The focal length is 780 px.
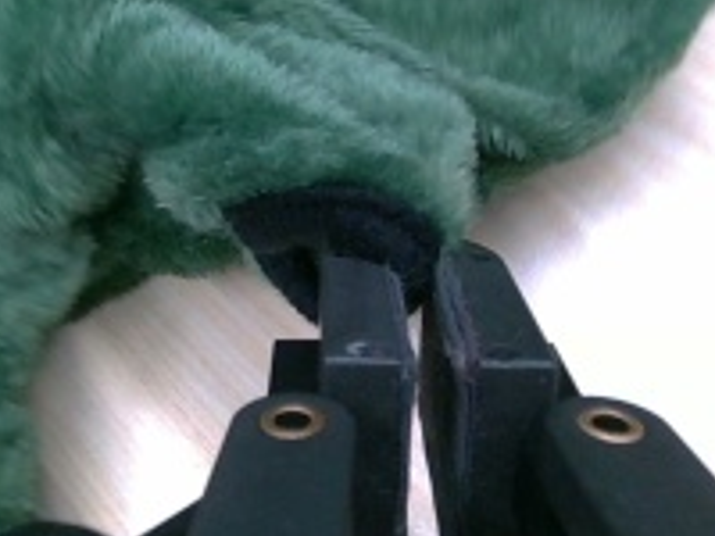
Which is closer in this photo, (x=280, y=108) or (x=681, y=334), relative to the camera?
(x=280, y=108)

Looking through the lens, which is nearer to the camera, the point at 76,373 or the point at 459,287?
the point at 459,287

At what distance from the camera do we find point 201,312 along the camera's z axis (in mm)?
155

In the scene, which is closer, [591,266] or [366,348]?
[366,348]

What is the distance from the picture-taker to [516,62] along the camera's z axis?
0.159 m

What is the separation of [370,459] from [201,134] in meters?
0.058

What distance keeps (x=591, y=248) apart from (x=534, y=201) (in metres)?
0.015

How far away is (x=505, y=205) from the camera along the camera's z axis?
161 millimetres

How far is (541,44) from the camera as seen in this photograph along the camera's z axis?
159 millimetres

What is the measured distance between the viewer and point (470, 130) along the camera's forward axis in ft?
0.390

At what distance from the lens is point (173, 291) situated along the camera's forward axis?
157mm

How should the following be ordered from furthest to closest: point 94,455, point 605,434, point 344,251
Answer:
1. point 94,455
2. point 344,251
3. point 605,434

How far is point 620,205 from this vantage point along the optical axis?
16.0cm

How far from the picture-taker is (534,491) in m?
0.073

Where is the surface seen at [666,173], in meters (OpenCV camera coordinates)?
(0.064, -0.020, 0.162)

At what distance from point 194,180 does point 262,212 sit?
0.048 feet

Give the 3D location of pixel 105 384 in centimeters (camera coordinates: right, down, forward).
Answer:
(-4.9, 2.3, 15.1)

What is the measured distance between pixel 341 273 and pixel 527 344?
0.084 feet

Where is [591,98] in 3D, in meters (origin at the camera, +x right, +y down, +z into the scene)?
(0.044, -0.032, 0.146)

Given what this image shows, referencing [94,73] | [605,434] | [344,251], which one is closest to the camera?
[605,434]

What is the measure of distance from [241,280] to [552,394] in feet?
0.304

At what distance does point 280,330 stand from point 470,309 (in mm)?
75

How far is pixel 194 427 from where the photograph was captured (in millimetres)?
148
